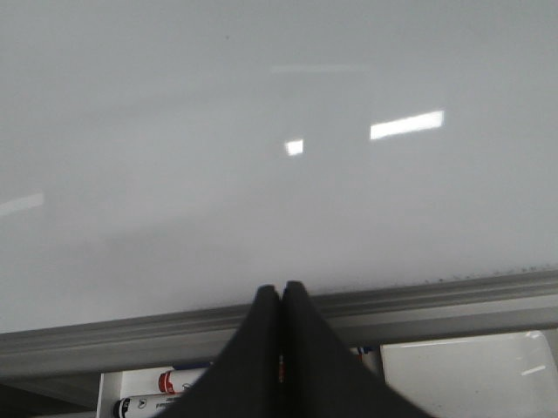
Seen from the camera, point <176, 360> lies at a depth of 15.7 centimeters.
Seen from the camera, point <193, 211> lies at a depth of 16.3 centimeters.
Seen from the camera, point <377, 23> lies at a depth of 13.9 centimeters.
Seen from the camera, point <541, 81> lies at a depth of 14.0 centimeters.
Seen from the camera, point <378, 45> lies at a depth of 14.1 centimeters.
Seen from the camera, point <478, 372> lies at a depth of 31.1 centimeters.
